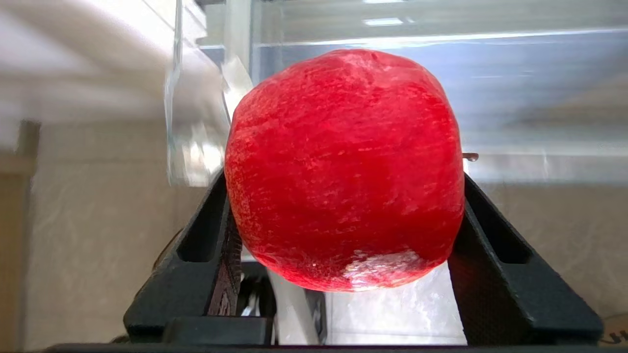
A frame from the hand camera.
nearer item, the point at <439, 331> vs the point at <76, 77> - the point at <76, 77>
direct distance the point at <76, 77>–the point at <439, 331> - 124.2 cm
